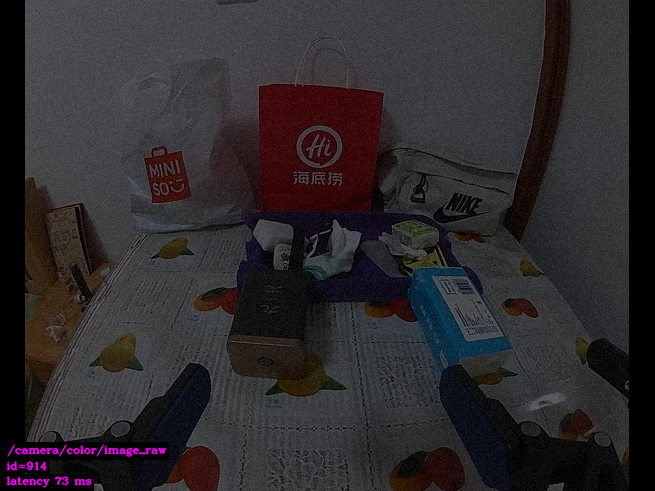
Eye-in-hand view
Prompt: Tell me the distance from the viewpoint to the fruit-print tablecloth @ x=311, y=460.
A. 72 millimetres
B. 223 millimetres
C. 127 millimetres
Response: B

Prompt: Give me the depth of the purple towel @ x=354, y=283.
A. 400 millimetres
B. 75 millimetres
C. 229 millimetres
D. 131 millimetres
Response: A

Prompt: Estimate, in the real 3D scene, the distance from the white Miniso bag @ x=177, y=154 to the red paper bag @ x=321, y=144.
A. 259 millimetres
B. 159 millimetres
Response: A

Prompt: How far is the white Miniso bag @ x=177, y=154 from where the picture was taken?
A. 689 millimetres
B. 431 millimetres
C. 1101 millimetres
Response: B

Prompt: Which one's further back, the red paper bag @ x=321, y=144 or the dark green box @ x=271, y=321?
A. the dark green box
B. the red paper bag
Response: B

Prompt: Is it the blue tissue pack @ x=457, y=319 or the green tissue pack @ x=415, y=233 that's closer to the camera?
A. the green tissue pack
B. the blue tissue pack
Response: B

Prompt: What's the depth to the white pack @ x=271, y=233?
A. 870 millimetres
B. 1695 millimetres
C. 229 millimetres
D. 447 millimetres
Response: D

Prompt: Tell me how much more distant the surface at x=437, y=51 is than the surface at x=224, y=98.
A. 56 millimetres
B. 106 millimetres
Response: B

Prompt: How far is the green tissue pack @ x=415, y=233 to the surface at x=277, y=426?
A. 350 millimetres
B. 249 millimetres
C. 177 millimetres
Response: A

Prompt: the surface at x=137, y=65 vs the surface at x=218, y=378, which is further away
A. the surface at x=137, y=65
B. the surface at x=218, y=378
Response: A

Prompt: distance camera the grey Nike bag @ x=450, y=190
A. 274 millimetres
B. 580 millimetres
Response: B

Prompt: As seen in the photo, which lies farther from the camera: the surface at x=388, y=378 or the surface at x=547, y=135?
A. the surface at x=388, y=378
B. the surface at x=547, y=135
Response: B

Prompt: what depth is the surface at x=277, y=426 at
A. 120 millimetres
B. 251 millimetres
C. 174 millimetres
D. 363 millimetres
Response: B

